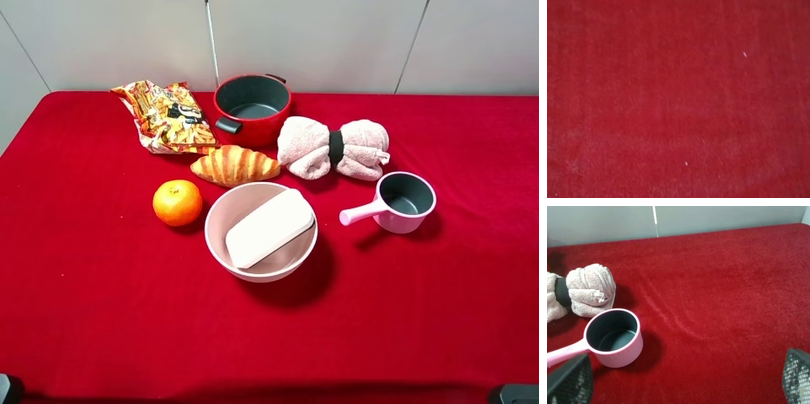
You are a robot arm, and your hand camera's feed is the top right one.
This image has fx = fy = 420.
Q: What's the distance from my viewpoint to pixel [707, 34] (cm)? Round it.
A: 41cm
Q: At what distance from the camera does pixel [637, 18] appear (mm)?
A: 411mm
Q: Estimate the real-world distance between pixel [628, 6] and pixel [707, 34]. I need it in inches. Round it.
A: 3in
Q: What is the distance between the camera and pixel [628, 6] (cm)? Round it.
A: 42cm
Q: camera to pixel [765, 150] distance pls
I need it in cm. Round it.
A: 37cm
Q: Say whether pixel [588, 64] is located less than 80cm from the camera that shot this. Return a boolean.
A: true
